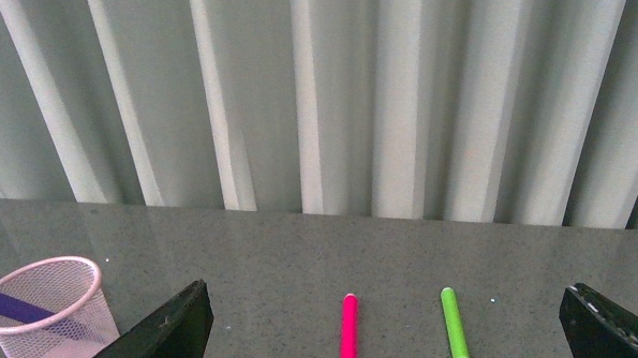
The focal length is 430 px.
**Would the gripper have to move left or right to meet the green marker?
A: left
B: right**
B

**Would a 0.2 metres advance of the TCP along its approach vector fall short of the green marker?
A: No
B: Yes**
B

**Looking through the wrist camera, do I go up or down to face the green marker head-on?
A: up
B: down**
B

